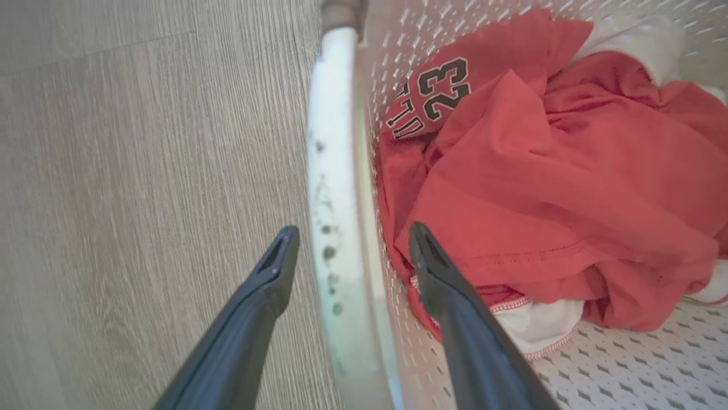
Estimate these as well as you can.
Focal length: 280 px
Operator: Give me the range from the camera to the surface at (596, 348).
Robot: Approximately 0.161 m.
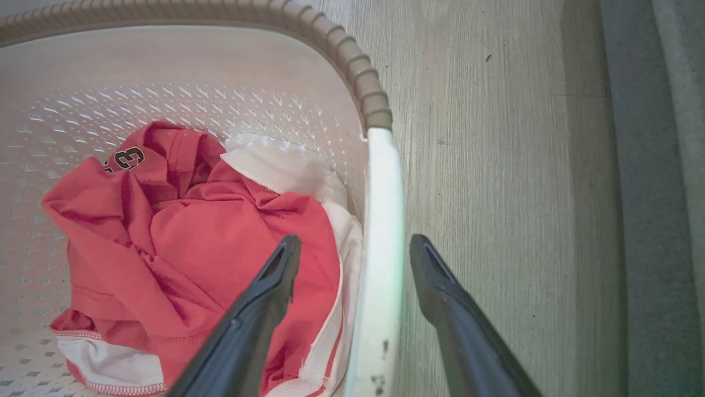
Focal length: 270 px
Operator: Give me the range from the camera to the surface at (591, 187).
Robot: Approximately 0.229 m.
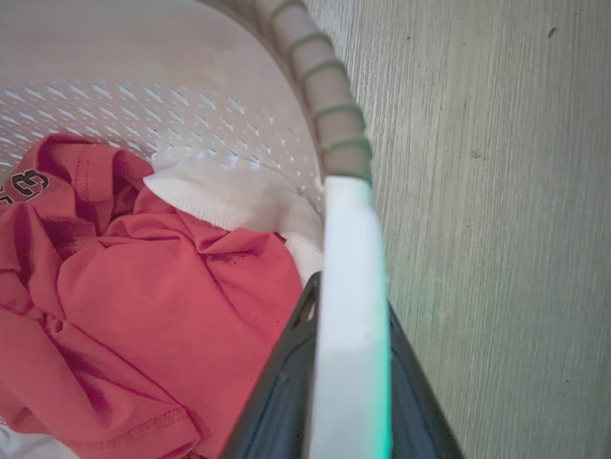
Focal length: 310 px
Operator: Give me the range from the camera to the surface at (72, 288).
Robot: Approximately 0.195 m.
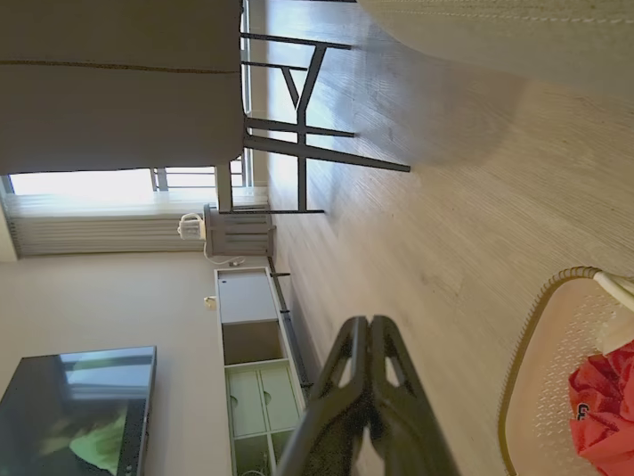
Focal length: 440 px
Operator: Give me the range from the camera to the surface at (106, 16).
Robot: Approximately 0.822 m.
